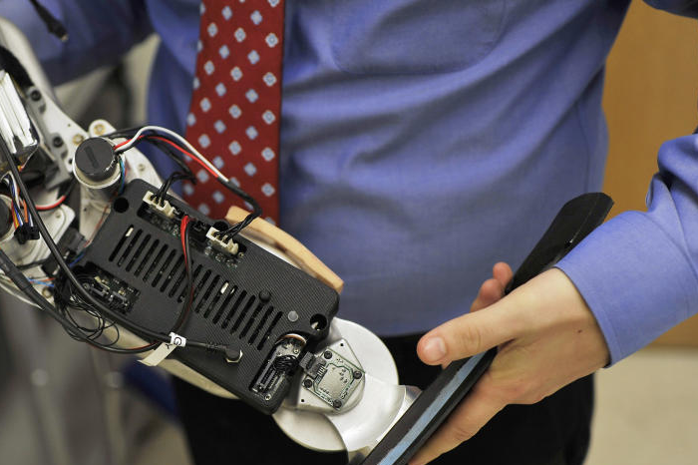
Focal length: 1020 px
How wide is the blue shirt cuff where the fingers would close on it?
about 80 mm
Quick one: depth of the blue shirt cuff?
about 665 mm
